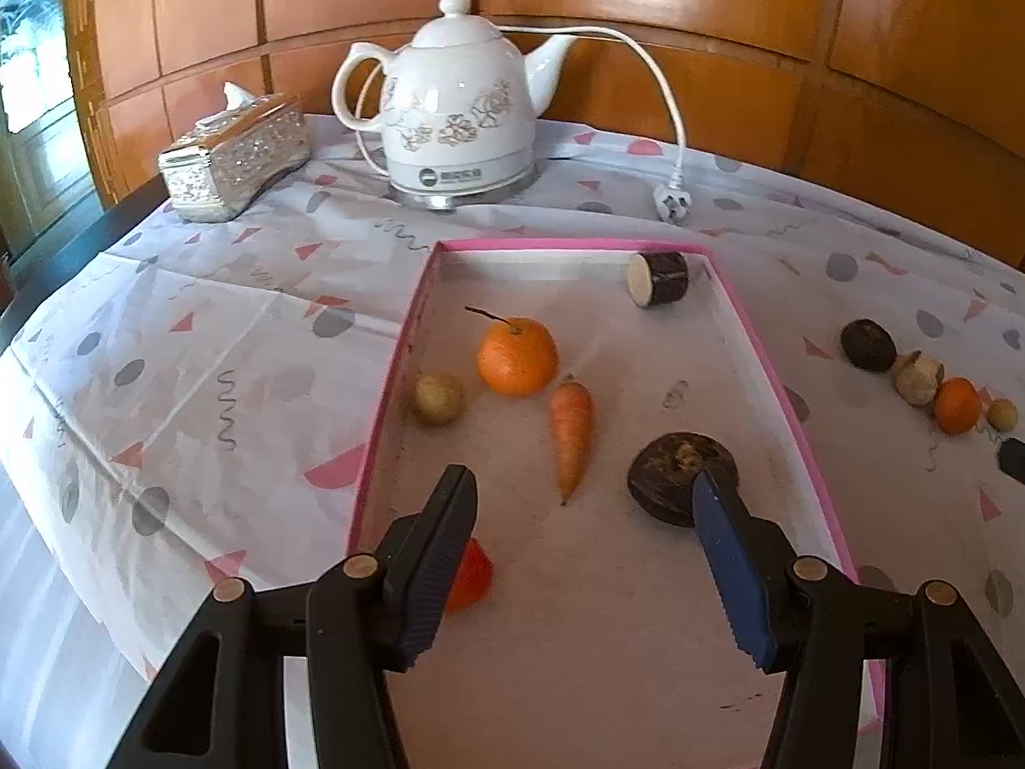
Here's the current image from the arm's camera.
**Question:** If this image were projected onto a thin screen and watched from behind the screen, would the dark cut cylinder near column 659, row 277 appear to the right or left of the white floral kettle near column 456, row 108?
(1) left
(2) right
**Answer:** 1

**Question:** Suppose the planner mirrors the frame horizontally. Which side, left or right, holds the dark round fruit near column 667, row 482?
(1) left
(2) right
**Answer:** 1

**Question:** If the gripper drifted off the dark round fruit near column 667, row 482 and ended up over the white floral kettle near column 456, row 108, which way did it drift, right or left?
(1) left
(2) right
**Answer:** 1

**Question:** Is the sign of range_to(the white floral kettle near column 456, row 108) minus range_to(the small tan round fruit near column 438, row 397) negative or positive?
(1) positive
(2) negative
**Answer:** 1

